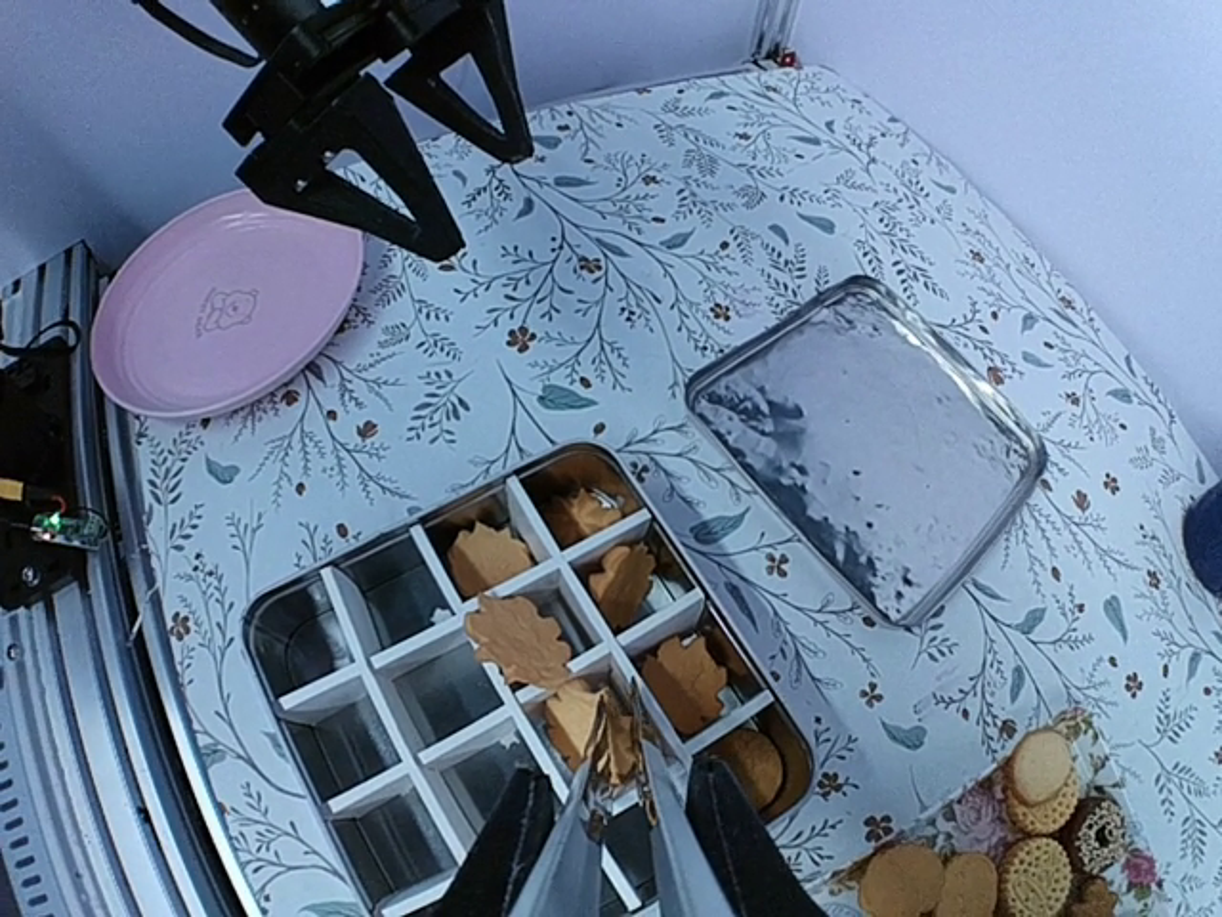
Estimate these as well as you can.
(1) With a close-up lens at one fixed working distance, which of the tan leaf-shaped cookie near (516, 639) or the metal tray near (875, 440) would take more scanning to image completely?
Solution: The metal tray
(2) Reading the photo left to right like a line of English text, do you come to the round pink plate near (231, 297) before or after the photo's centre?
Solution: Before
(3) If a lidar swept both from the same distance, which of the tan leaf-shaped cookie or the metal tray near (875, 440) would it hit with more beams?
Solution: The metal tray
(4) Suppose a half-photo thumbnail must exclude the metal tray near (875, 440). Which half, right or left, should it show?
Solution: Left
